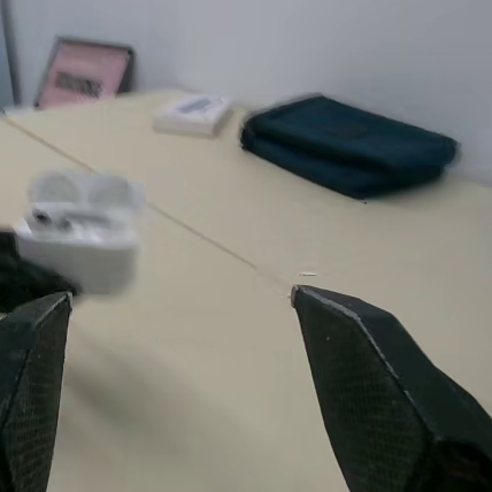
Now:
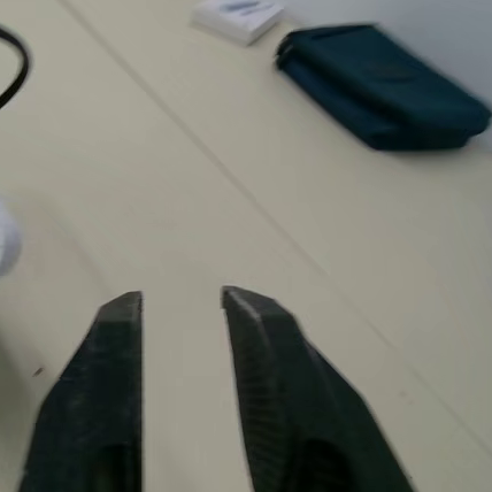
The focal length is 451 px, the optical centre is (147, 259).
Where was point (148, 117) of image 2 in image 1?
[140, 220]
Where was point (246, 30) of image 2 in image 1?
[208, 123]
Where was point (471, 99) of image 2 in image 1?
[433, 136]
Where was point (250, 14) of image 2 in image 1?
[208, 110]
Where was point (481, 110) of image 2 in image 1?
[445, 145]
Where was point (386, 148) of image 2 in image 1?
[371, 196]
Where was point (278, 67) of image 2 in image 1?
[246, 148]
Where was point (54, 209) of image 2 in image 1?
[70, 330]
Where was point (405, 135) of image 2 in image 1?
[385, 180]
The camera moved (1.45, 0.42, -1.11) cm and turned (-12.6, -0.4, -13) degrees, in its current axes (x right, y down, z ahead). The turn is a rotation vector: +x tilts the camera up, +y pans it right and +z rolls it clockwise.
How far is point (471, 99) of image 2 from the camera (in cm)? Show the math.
Same point in image 1: (433, 136)
Lens distortion: too large to triangulate
Depth ≈ 52.3 cm
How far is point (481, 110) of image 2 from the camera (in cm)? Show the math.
Same point in image 1: (445, 145)
Lens distortion: too large to triangulate
Depth ≈ 50.8 cm
